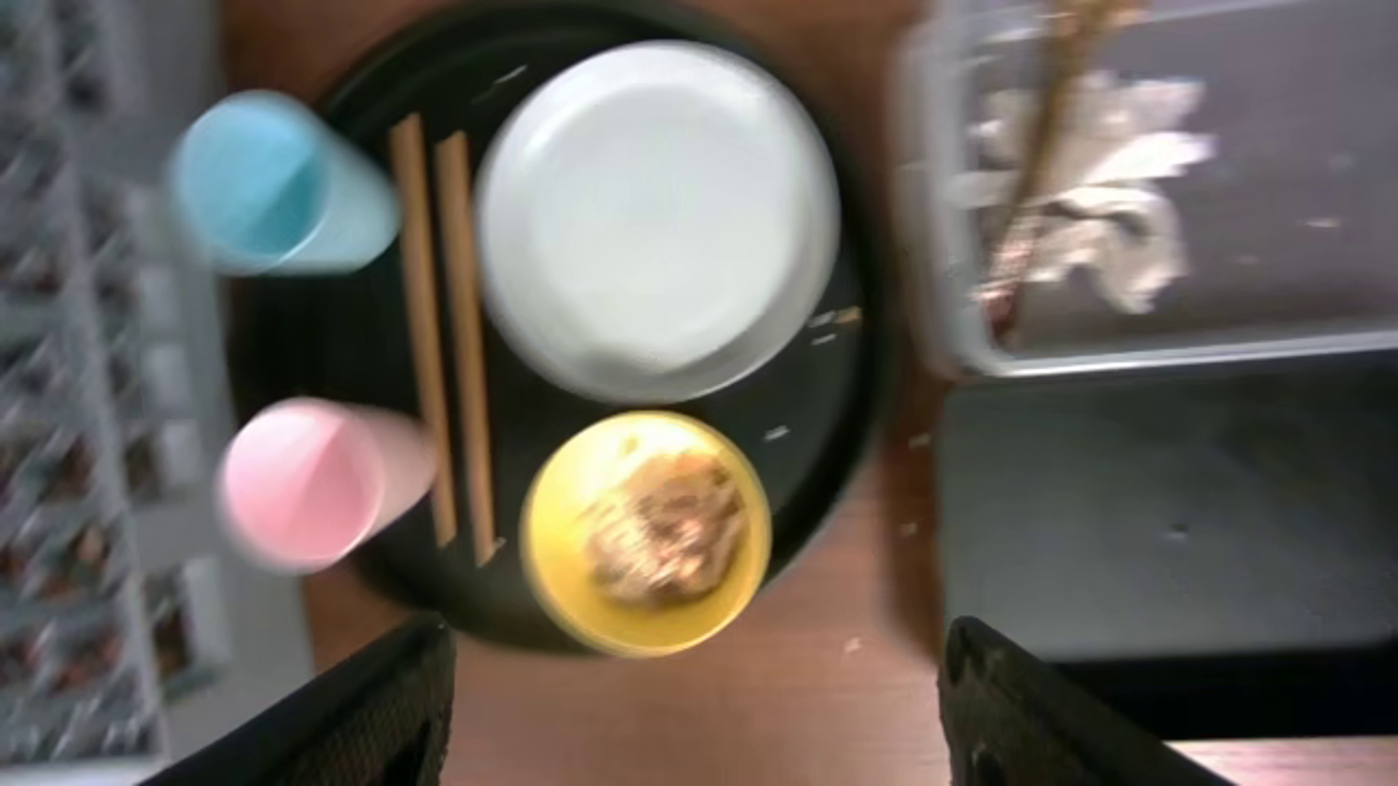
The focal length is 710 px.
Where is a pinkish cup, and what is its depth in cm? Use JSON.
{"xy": [328, 470], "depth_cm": 35.7}
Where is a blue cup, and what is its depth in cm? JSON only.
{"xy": [285, 197], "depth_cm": 36.2}
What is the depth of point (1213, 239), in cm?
36.2
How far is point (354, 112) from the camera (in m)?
0.396
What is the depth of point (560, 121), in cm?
38.3
